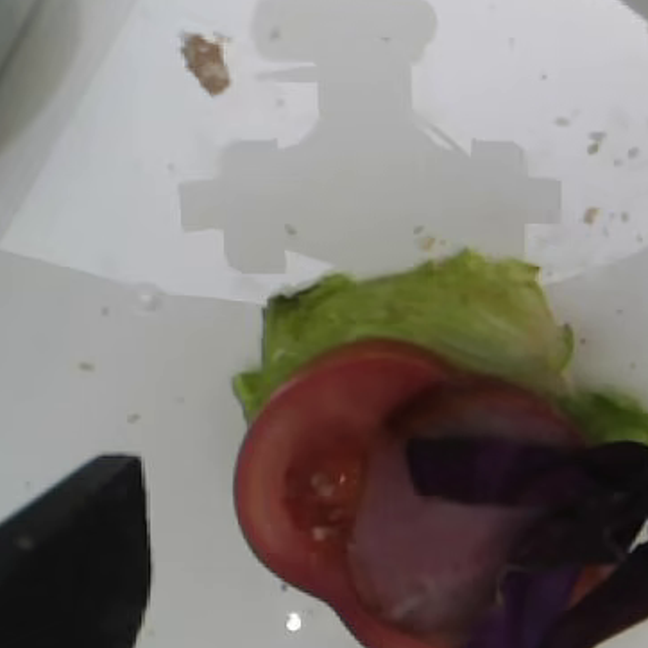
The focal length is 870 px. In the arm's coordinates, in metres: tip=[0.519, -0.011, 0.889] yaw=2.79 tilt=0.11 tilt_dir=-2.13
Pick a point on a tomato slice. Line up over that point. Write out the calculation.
Tomato slice: pixel (303, 480)
Going straight down, the gripper lands at: (410, 361)
Error right in the picture: about -0.024 m
Error up in the picture: about -0.028 m
Picture right, in the arm's axes = (cos(yaw), sin(yaw)) = (cos(2.79), sin(2.79)) = (-0.939, 0.344)
Picture up, in the arm's axes = (-sin(yaw), cos(yaw)) = (-0.344, -0.939)
Move = error right * picture right + error up * picture up = -0.024 * (-0.939, 0.344) + (-0.028) * (-0.344, -0.939) = (0.032, 0.018) m
Goal = tip + move = (0.519, -0.011) + (0.032, 0.018) = (0.551, 0.007) m
Length of the move = sqrt(0.032^2 + 0.018^2) = 0.037 m
Lined up before the move (within 0.02 m)? 0.037 >= 0.02, so no
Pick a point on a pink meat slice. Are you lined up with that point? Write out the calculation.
Pink meat slice: pixel (423, 541)
Going straight down, the gripper lands at: (410, 361)
Error right in the picture: about 0.002 m
Error up in the picture: about -0.038 m
Picture right, in the arm's axes = (cos(yaw), sin(yaw)) = (cos(2.79), sin(2.79)) = (-0.939, 0.344)
Picture up, in the arm's axes = (-sin(yaw), cos(yaw)) = (-0.344, -0.939)
Move = error right * picture right + error up * picture up = 0.002 * (-0.939, 0.344) + (-0.038) * (-0.344, -0.939) = (0.011, 0.036) m
Goal = tip + move = (0.519, -0.011) + (0.011, 0.036) = (0.530, 0.025) m
Length of the move = sqrt(0.011^2 + 0.036^2) = 0.038 m
Lined up (within 0.02 m)? 0.038 >= 0.02, so no
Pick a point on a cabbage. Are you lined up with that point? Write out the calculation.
Cabbage: pixel (557, 541)
Going straight down, the gripper lands at: (410, 361)
Error right in the picture: about 0.028 m
Error up in the picture: about -0.033 m
Picture right, in the arm's axes = (cos(yaw), sin(yaw)) = (cos(2.79), sin(2.79)) = (-0.939, 0.344)
Picture up, in the arm's axes = (-sin(yaw), cos(yaw)) = (-0.344, -0.939)
Move = error right * picture right + error up * picture up = 0.028 * (-0.939, 0.344) + (-0.033) * (-0.344, -0.939) = (-0.015, 0.041) m
Goal = tip + move = (0.519, -0.011) + (-0.015, 0.041) = (0.504, 0.030) m
Length of the move = sqrt((-0.015)^2 + 0.041^2) = 0.044 m
Lined up (within 0.02 m)? 0.044 >= 0.02, so no
